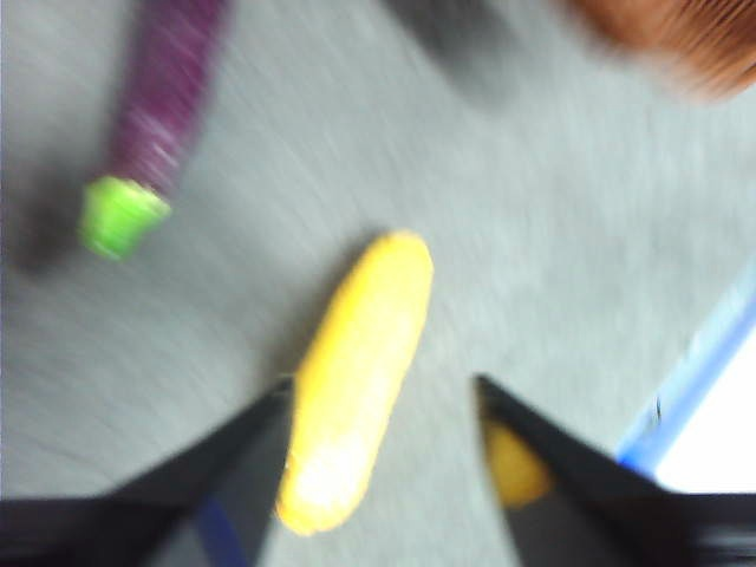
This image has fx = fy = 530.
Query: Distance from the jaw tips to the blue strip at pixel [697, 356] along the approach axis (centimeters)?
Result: ~17.8 cm
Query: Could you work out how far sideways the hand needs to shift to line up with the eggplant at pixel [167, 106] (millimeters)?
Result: 91 mm to the left
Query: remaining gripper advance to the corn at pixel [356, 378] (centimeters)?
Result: ~7.1 cm
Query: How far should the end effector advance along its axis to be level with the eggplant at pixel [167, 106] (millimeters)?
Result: ~121 mm
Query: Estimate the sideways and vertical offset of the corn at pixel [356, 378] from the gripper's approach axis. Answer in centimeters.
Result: 1.2 cm to the left / 3.8 cm down
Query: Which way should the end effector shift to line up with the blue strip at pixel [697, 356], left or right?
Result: Right
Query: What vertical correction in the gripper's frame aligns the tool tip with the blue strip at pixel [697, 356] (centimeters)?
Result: 8.5 cm down
